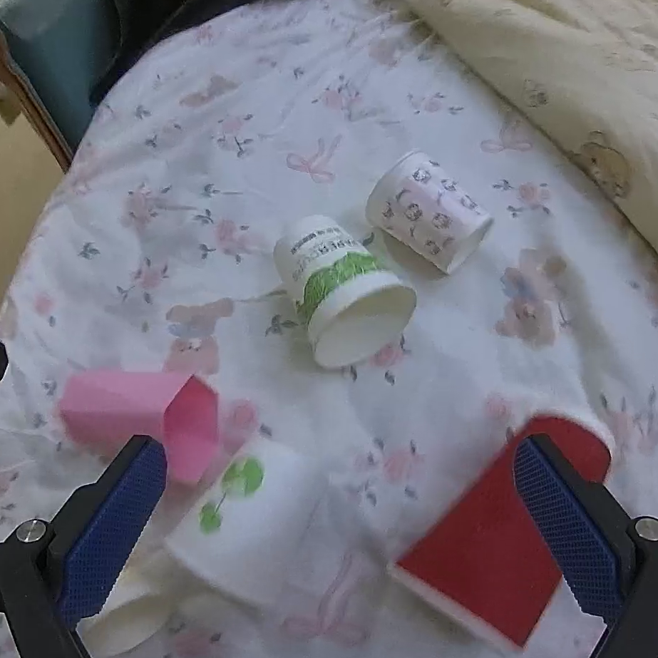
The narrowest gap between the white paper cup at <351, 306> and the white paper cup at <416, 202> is 3.0 cm.
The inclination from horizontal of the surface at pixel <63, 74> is 90 deg.
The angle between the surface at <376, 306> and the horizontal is 85 deg.
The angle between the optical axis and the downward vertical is 24 deg.
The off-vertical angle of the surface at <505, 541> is 66 deg.
